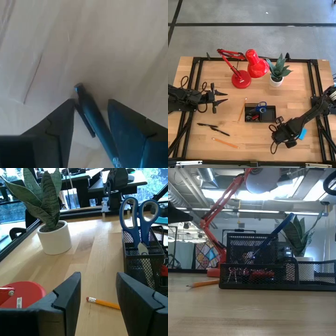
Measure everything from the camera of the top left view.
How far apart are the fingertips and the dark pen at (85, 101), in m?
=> The dark pen at (85, 101) lies roughly 0.016 metres from the fingertips.
